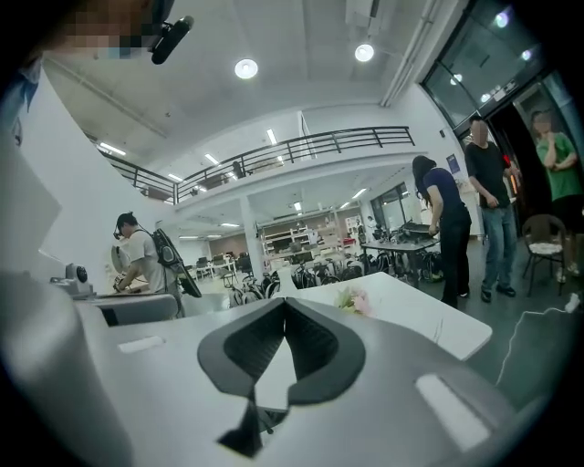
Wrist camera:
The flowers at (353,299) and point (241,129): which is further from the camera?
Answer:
point (241,129)
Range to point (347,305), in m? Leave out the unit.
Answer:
0.42
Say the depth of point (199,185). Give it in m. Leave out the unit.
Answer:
3.80
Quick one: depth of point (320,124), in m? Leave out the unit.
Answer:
3.37
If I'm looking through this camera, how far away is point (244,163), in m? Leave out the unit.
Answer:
3.54
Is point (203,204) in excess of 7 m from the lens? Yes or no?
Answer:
no
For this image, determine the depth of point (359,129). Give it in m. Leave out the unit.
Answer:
3.06
